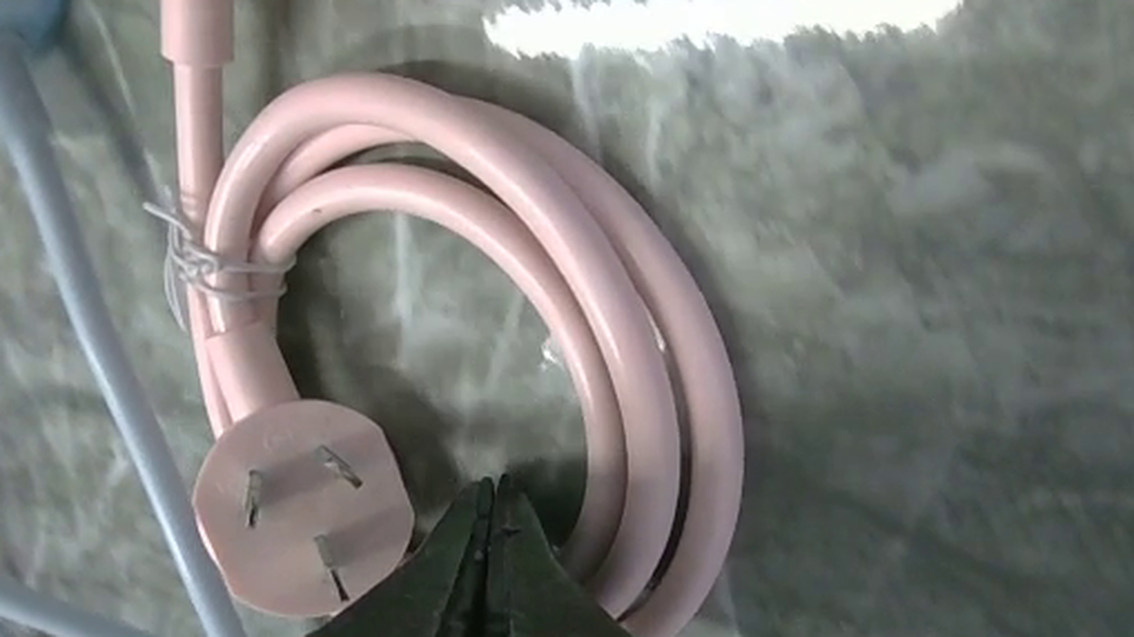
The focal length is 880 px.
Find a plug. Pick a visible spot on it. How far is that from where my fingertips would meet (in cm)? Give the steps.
Where the fingertips would meet: pixel (496, 503), depth ~ 14.9 cm
Plug: pixel (299, 493), depth ~ 14.0 cm
Ahead = object depth - fingertip depth = 14.0 - 14.9 = -0.9 cm
Right of the fingertips ~ -3.1 cm
Down from the fingertips ~ -0.3 cm
Distance = sqrt(ahead**2 + right**2 + down**2) = sqrt((-0.9)**2 + (-3.1)**2 + (-0.3)**2) = 3.2 cm
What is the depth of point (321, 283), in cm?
15.2
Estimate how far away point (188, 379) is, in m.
0.187
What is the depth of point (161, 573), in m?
0.232
